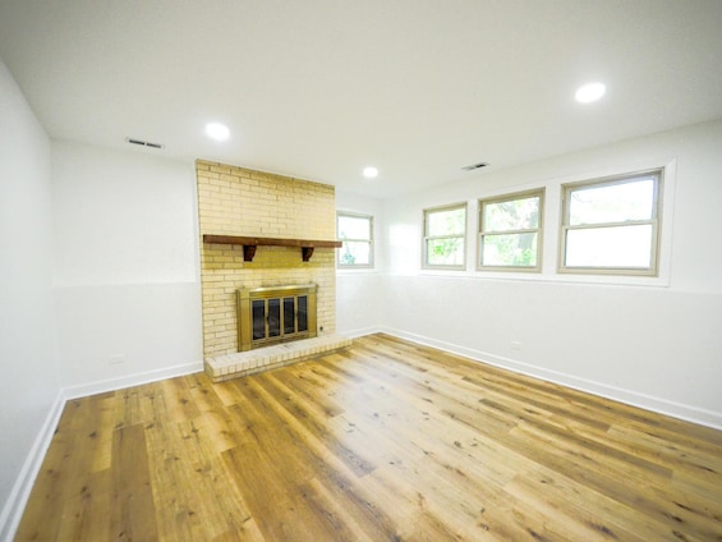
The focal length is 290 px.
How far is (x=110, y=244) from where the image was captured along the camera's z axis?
10.4 ft

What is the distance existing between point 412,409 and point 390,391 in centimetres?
40

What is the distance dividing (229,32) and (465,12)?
119cm

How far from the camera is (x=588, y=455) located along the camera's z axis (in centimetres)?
191

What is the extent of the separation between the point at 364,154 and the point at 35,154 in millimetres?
2762

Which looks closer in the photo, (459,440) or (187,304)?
(459,440)

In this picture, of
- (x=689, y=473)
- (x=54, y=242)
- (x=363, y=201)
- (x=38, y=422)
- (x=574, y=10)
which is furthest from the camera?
(x=363, y=201)

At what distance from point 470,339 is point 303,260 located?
2668 mm

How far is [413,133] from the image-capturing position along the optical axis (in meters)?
2.63

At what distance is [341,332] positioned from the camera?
4.87 metres

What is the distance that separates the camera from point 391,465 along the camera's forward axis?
1894mm

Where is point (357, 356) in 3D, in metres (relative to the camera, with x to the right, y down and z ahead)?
(-0.02, 1.20, 4.06)

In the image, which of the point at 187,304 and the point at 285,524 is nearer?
the point at 285,524

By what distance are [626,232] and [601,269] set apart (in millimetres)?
417

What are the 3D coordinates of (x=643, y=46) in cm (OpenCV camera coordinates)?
(153, -121, 145)

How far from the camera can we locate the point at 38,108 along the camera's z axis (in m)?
2.36

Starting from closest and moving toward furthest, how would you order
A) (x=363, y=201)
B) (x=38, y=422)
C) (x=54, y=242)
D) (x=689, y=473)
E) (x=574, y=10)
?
(x=574, y=10) → (x=689, y=473) → (x=38, y=422) → (x=54, y=242) → (x=363, y=201)

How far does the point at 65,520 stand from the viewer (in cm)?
160

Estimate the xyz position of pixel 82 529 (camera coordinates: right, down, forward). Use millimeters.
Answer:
(-1380, 1295, 1537)

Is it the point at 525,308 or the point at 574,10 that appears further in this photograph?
the point at 525,308

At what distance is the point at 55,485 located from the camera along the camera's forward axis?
1.86m

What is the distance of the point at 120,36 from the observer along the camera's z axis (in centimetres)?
159

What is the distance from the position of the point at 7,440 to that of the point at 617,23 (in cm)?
380
